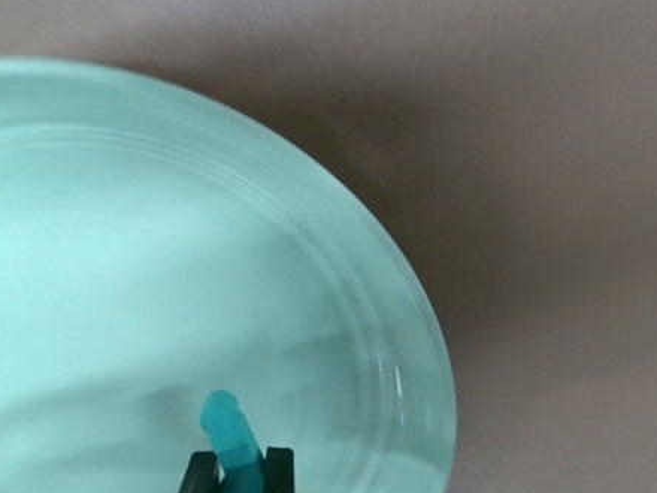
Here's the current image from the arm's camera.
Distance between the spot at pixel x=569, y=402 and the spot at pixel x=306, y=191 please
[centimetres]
11.5
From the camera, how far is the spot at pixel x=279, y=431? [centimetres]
17.0
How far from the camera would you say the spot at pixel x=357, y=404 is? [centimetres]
16.3
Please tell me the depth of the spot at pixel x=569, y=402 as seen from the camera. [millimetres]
186
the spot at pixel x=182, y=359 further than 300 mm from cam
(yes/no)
no
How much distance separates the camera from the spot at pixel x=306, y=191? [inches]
5.1
